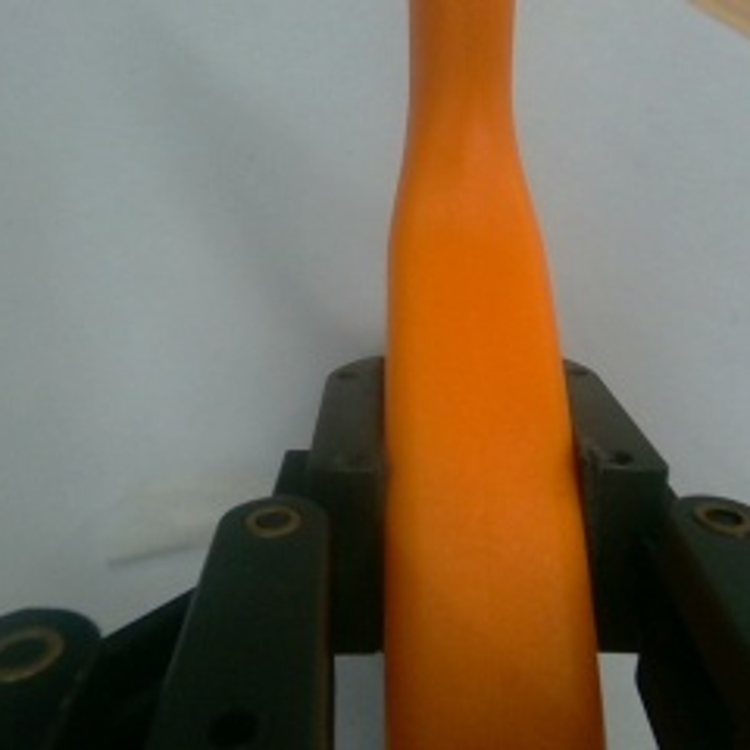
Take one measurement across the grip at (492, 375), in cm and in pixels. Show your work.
Physical size ~ 2.3 cm
Edge pixels: (385, 375), (564, 375)
Size in the image = 564 - 385 = 179 px
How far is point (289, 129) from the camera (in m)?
0.186
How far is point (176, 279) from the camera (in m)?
0.164
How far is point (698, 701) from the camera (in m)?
0.064
